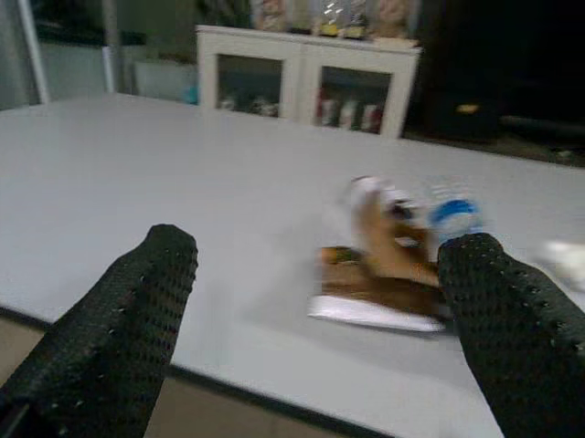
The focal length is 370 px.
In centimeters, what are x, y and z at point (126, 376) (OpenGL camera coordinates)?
(-2.8, -2.8, -6.3)

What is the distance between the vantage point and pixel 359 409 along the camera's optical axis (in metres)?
0.239

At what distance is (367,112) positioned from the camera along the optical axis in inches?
46.19

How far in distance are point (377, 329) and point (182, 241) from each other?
24.5 centimetres

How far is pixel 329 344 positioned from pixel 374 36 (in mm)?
1127

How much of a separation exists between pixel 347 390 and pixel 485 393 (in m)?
0.189

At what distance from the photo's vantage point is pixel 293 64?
1.120 meters

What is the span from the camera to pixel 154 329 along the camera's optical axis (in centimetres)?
7.3

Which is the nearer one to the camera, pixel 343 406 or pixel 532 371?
pixel 532 371

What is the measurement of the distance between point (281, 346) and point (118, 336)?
9.12 inches

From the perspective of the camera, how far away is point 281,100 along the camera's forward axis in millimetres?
1188

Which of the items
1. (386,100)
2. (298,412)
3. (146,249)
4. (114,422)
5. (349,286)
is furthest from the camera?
(386,100)

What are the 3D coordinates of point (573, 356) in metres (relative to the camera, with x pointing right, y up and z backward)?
(0.045, -0.022, -0.058)

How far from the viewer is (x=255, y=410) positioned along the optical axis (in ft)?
0.771

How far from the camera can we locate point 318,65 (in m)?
1.108

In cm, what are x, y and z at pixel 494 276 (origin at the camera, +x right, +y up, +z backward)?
(4.4, -1.3, -7.9)

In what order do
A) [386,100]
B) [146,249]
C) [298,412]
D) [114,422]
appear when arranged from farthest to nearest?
[386,100], [298,412], [146,249], [114,422]

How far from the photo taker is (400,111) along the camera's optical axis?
112.4 cm

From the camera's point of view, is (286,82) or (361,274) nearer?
(361,274)

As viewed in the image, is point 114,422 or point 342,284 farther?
point 342,284

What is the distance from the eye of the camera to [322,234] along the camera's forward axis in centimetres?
42.3

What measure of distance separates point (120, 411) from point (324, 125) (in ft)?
3.980
